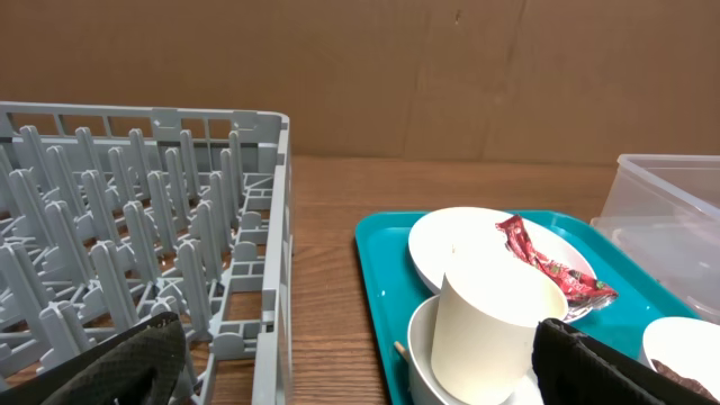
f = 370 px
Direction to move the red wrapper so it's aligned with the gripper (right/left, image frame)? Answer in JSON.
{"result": "left"}
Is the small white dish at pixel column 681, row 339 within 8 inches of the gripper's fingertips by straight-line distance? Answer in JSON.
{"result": false}
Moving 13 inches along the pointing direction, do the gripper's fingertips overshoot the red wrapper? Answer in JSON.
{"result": true}
